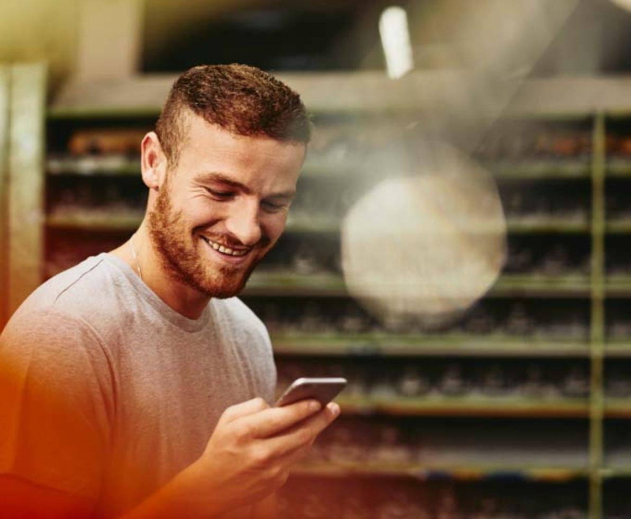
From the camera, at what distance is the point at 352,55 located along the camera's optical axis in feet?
15.1

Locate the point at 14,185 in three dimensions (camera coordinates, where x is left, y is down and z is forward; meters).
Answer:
(1.63, -0.40, 3.96)

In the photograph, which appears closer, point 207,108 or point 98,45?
point 207,108

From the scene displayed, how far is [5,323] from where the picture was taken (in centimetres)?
379

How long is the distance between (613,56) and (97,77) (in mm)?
3069

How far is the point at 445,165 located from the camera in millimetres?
3963

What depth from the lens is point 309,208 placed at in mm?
3939

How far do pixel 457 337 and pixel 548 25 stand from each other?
1.98 m

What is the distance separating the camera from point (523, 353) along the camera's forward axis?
3.80 m

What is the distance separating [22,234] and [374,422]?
218 cm

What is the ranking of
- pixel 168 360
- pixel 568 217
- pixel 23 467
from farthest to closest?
pixel 568 217
pixel 168 360
pixel 23 467

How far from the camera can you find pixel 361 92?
13.0ft

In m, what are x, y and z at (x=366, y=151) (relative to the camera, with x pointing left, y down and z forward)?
(-0.27, -0.58, 3.94)

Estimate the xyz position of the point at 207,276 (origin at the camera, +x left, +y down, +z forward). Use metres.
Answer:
(0.16, 0.03, 1.11)

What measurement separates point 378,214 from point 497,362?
40.2 inches

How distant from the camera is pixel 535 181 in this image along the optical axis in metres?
3.98

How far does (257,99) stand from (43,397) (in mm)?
511

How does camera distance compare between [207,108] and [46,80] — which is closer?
[207,108]

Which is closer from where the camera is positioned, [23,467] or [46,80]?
[23,467]

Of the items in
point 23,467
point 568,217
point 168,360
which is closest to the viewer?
point 23,467

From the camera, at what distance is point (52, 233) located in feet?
13.5

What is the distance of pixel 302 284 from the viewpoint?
12.6 ft

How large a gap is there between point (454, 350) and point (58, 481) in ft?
10.1
